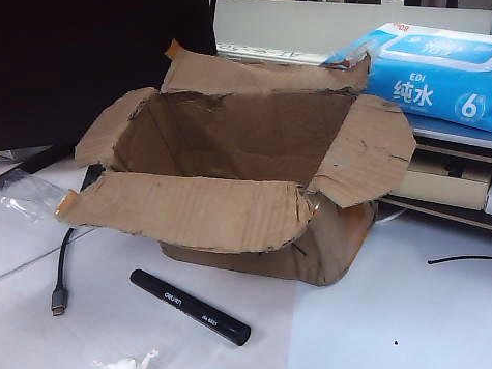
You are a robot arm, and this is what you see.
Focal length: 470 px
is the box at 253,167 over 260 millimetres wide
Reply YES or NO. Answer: NO
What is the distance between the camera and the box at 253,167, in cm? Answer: 47.1 centimetres
